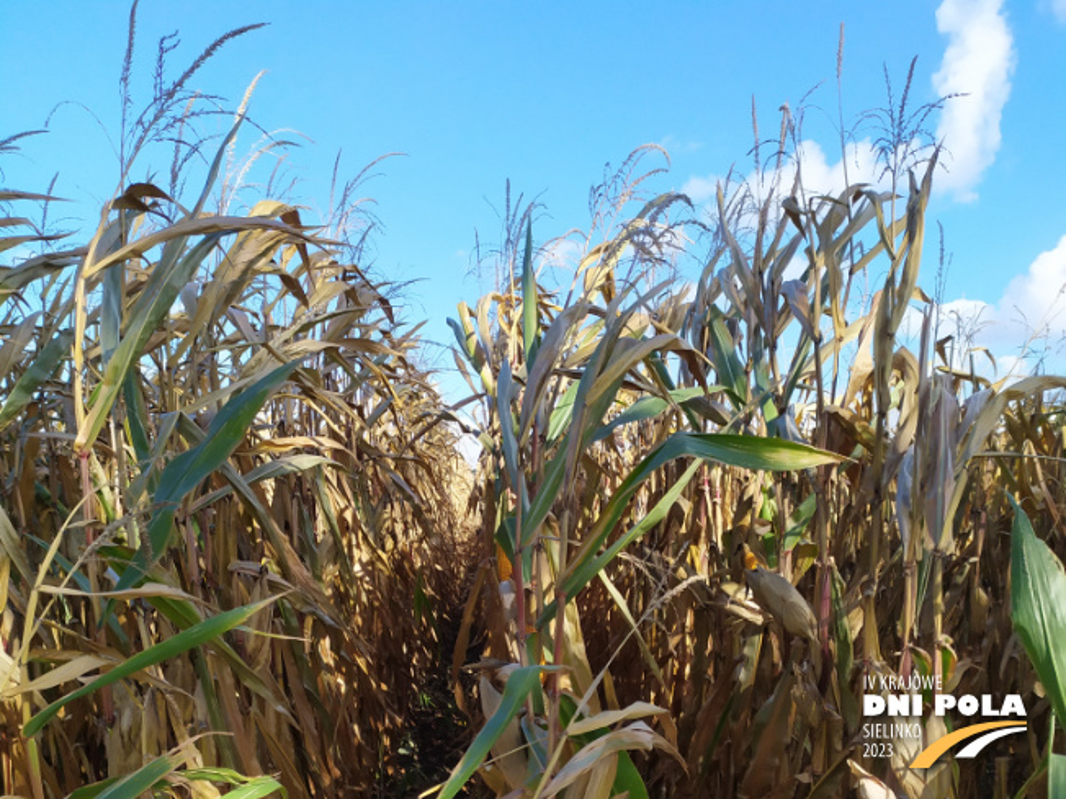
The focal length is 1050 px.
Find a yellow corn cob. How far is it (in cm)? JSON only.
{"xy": [780, 598], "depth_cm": 192.9}
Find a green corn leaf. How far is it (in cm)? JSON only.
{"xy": [658, 459], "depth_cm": 162.8}
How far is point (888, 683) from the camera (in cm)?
185.2
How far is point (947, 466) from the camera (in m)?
1.71
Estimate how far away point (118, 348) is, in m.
1.68
